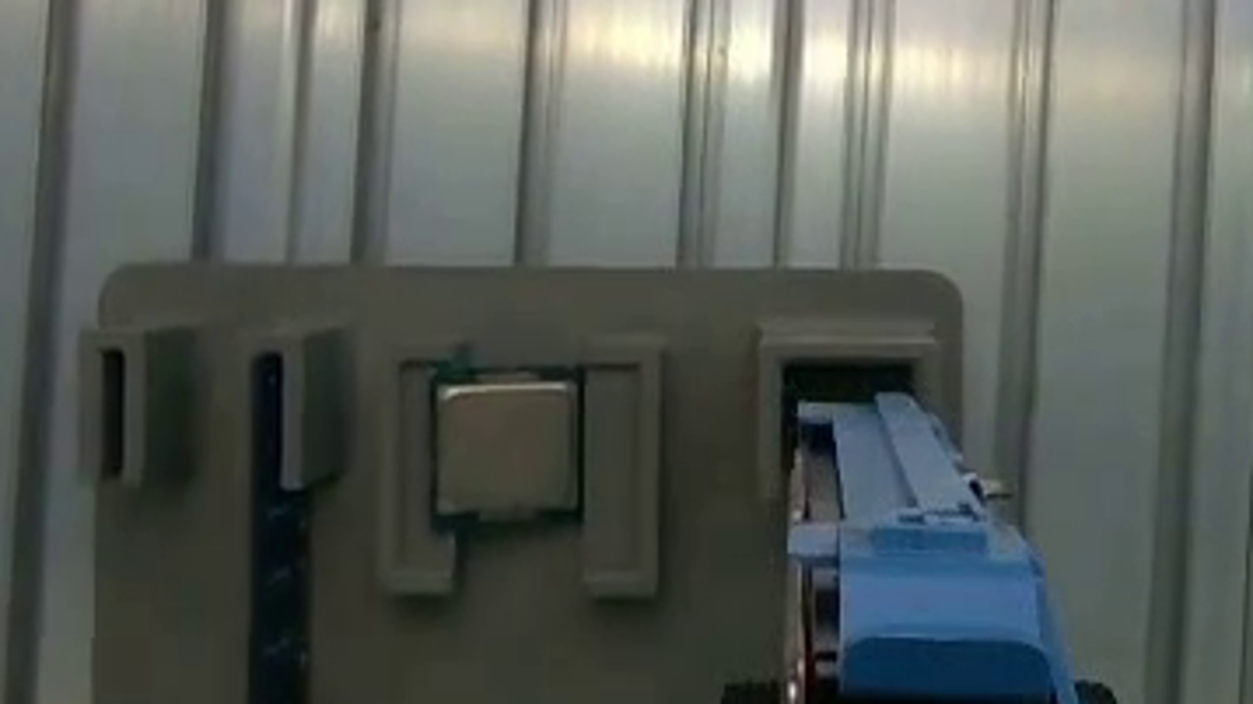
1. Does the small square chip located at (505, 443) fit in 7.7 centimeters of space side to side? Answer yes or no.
yes
